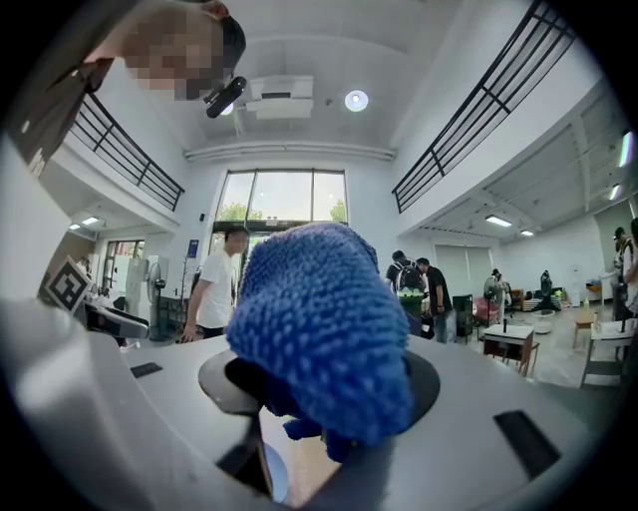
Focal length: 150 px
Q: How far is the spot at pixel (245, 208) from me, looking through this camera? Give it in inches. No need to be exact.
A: 144 in
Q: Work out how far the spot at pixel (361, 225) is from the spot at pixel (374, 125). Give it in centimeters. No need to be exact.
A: 309 cm
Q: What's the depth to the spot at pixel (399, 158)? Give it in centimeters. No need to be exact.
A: 336 cm
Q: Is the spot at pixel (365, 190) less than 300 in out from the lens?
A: yes
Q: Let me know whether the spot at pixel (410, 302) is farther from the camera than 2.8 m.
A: no
